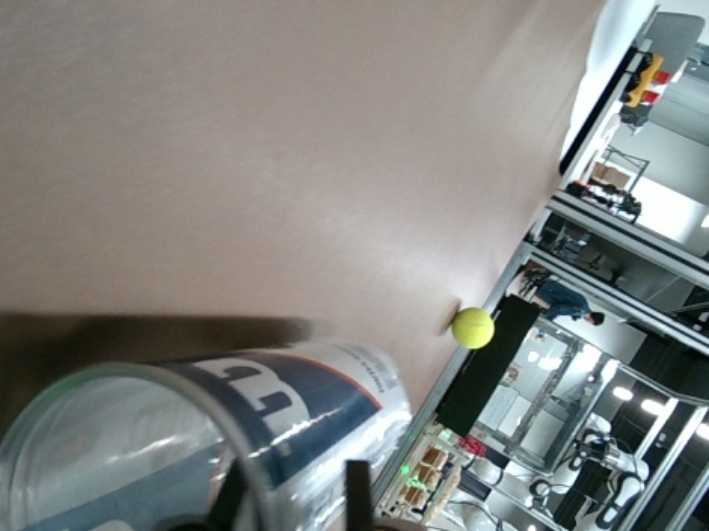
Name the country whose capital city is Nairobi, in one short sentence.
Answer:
Nairobi is the capital of Kenya.
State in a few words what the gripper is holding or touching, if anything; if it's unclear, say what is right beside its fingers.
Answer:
Unclear; a clear cylindrical container is beside the fingers
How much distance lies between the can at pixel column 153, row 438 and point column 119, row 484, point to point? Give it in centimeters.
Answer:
1.8
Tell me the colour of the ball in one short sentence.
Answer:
The ball is bright yellow-green.
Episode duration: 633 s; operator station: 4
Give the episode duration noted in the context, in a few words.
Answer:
633 s
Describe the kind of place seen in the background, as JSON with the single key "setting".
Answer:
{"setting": "robotics lab or workshop"}
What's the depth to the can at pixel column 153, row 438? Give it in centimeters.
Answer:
18.7
